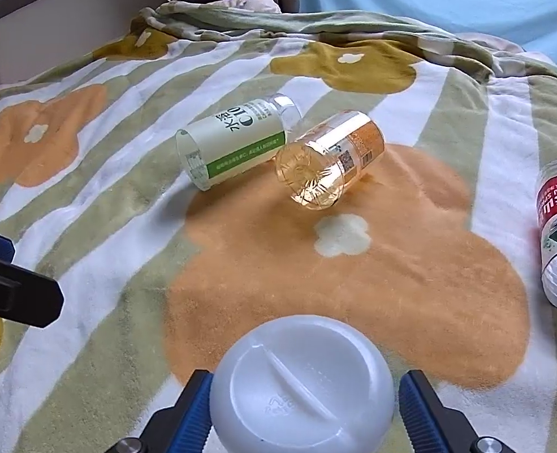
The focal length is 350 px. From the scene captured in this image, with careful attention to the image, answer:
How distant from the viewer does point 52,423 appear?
0.15 metres

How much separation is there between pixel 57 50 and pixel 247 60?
0.70 m

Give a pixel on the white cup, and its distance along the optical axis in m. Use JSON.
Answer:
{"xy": [303, 407], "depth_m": 0.081}

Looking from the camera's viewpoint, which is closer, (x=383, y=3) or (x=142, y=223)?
(x=142, y=223)

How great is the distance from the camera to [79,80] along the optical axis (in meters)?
0.58

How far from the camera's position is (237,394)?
0.09 m

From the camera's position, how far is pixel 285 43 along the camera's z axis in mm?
592

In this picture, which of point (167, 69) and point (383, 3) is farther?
point (383, 3)

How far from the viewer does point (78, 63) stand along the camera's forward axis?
63.5 cm

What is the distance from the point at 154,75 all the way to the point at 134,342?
0.51 metres

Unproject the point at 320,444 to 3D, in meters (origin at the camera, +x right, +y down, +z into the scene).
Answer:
(0.010, 0.053, 0.073)

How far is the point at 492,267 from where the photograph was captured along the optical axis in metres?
0.20

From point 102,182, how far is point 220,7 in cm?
56.4

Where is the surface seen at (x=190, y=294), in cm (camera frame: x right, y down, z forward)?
(-5.6, 4.2, 21.4)

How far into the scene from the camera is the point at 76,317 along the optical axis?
0.21m

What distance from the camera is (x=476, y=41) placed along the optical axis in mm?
593

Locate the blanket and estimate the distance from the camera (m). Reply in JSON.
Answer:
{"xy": [419, 271], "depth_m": 0.202}

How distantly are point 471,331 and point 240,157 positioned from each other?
8.44 inches

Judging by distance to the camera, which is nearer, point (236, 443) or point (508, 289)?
point (236, 443)
